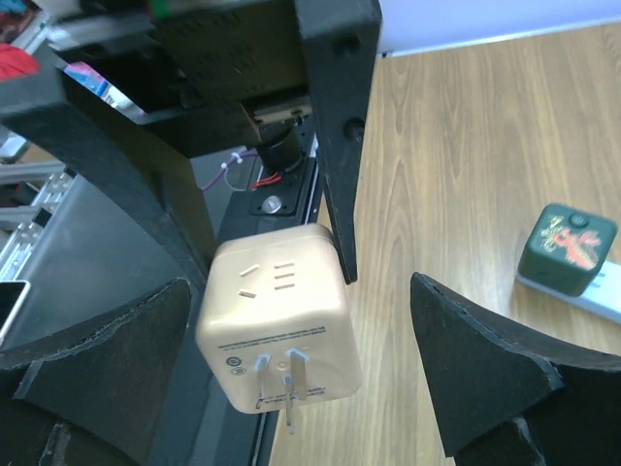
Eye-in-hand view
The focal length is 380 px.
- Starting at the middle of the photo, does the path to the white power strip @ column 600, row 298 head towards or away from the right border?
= towards
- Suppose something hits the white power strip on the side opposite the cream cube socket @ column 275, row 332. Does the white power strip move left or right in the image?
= left
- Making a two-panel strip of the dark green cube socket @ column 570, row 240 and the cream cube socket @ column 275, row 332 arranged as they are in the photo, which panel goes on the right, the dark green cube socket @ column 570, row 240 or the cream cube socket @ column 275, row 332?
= the dark green cube socket
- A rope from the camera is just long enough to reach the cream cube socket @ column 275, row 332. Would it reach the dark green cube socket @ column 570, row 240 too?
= no
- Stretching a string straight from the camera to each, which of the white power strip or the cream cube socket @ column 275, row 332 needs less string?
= the cream cube socket
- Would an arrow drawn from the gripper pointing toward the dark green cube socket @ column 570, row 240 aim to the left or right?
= right
